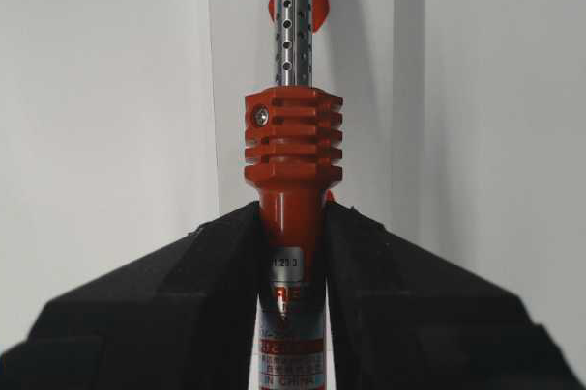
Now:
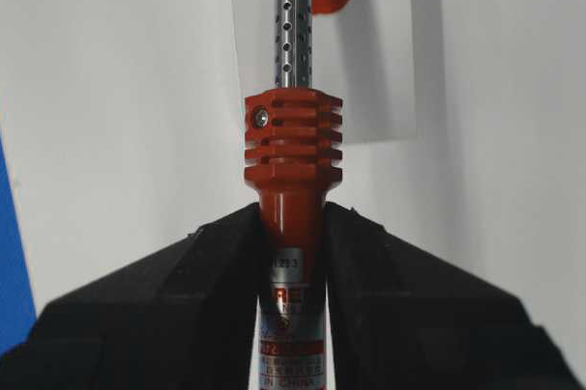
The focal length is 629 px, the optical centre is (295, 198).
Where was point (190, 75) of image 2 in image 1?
hidden
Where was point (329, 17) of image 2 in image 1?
hidden
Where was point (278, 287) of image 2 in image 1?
moved
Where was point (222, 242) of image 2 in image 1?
on the gripper
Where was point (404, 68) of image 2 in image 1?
hidden
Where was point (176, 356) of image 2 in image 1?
on the gripper
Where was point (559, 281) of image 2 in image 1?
out of view
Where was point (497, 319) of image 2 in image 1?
on the gripper
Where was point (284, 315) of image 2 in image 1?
moved
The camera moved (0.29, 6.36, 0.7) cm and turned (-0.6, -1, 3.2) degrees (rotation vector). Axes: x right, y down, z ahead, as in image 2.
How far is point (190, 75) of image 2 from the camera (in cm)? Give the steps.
In image 1: hidden, so can't triangulate
Depth by eye ~ 22.2 cm
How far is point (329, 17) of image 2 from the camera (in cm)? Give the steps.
In image 1: hidden, so can't triangulate
Depth by eye ~ 19.8 cm
